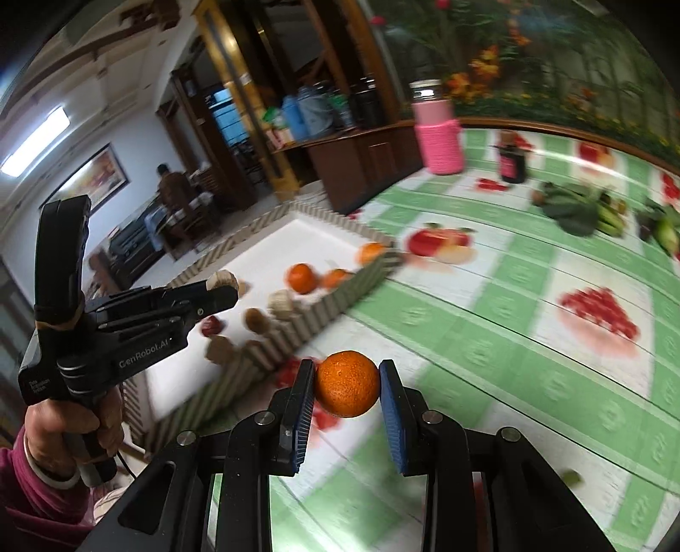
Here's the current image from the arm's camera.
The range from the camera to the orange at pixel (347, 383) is 11 centimeters.
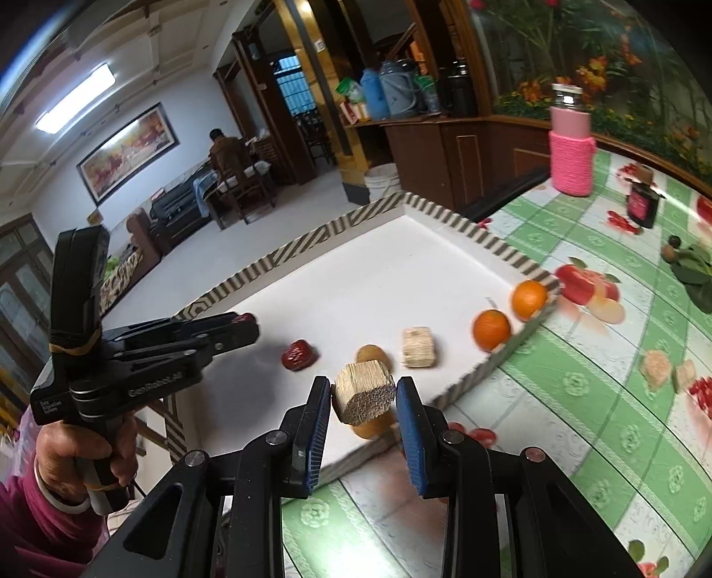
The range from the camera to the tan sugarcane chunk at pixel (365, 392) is 11 centimeters.
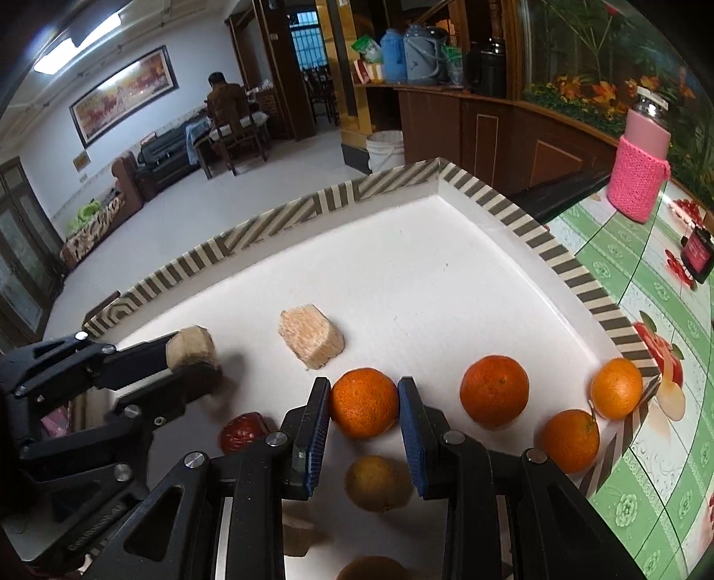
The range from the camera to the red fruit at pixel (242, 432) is 11 centimeters.
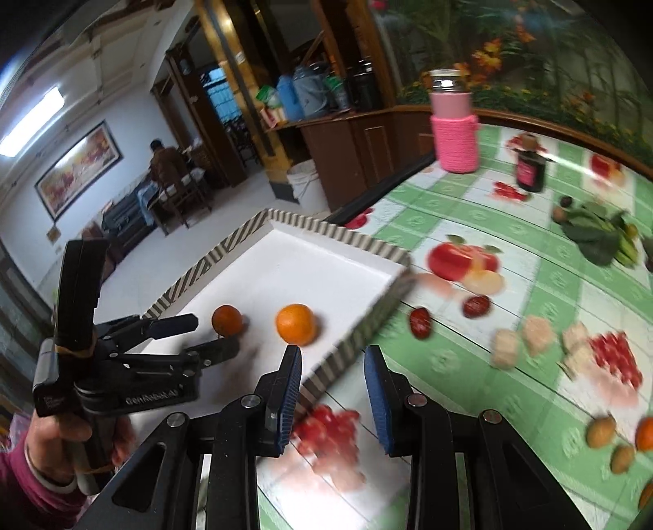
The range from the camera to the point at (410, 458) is 13 centimeters.
